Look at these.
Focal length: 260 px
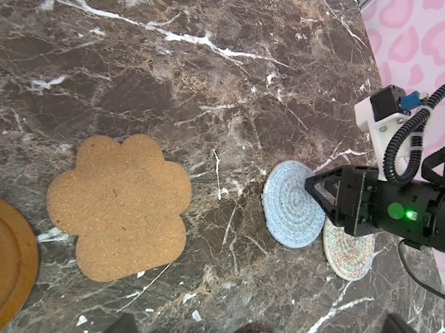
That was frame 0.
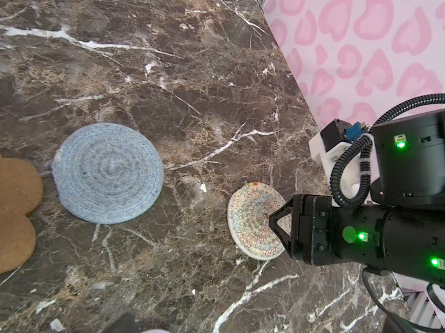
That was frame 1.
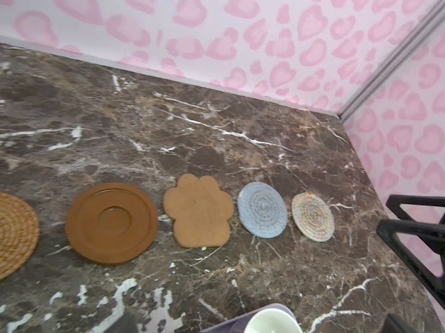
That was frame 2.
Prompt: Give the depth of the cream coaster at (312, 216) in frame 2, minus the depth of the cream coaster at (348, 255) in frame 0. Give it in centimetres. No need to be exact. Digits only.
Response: 16

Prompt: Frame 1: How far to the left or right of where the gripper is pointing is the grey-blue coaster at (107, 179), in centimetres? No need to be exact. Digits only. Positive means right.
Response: -16

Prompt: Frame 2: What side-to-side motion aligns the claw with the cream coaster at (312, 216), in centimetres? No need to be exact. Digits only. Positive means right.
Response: +12

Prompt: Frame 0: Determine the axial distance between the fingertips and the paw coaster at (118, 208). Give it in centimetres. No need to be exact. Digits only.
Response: 13

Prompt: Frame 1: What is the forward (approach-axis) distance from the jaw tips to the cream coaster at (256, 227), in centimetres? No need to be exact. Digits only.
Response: 23

